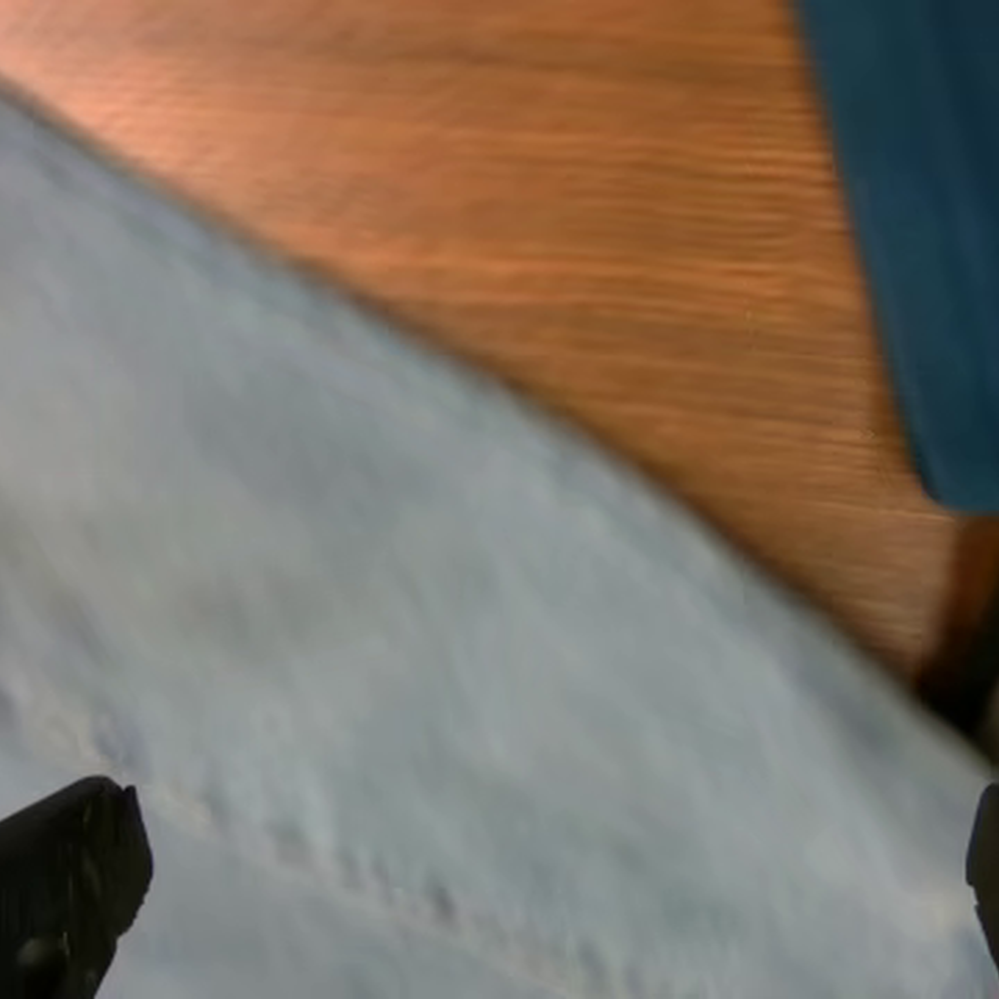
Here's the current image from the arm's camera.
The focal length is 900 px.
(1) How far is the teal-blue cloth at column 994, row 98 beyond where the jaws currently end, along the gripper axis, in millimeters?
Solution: 135
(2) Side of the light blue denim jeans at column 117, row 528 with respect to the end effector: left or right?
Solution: left
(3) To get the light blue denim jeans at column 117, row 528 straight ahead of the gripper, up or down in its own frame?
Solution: down
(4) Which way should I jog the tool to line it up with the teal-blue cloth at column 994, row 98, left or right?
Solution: right
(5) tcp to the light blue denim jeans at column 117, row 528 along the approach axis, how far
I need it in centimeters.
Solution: 13.9
